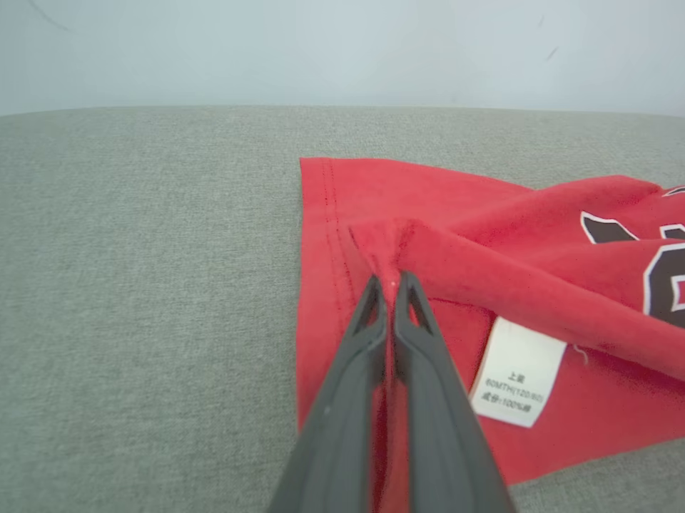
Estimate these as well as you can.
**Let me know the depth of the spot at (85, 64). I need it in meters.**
about 0.383 meters

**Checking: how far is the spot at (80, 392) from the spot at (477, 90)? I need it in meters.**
about 0.483 meters

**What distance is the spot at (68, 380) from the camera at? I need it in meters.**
about 0.143 meters

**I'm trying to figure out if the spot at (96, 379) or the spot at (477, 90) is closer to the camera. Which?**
the spot at (96, 379)

